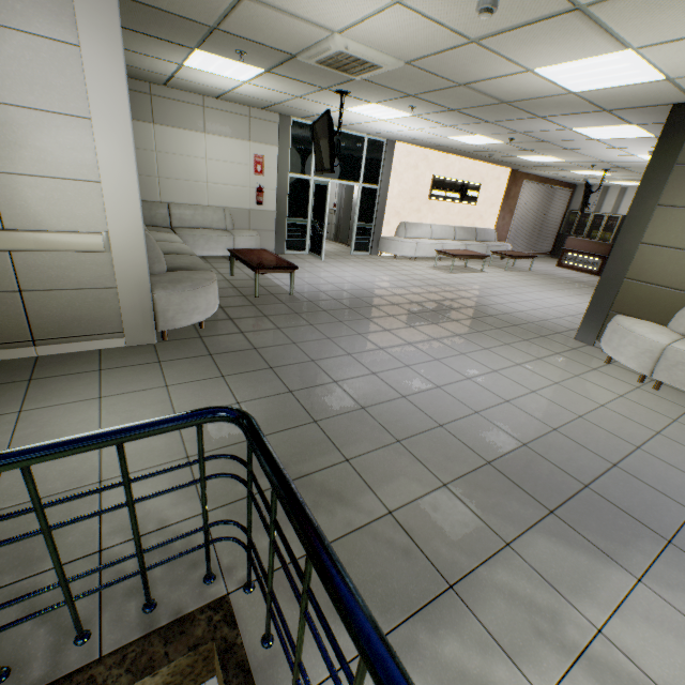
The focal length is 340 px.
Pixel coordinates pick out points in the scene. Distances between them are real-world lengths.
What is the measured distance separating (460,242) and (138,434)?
1268 centimetres

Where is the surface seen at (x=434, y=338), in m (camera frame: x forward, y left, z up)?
(4.98, -1.33, 0.05)

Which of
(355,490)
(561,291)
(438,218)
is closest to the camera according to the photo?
(355,490)

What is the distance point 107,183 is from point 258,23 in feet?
7.61

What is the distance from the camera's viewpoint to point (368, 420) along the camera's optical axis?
3.00 metres

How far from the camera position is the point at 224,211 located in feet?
26.9

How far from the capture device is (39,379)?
299 centimetres

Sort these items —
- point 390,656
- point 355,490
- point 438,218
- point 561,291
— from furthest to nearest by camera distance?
1. point 438,218
2. point 561,291
3. point 355,490
4. point 390,656

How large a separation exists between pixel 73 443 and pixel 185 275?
11.3 ft

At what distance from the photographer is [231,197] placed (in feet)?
27.3

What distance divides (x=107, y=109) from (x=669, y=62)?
17.1 ft

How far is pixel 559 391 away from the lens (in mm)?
3922

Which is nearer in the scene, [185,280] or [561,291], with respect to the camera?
[185,280]

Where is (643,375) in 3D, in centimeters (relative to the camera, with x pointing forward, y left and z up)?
(434, -382, -41)

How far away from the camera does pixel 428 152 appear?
10789mm

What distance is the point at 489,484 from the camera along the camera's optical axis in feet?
8.10

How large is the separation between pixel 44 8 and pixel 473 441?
4.69m

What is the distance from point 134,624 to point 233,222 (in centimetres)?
847

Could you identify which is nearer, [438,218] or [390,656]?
[390,656]

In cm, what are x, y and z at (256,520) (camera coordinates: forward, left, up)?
(199, 50, -104)

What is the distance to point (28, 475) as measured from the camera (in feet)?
3.44

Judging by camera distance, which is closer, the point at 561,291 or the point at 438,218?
the point at 561,291

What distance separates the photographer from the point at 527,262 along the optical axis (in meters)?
14.0
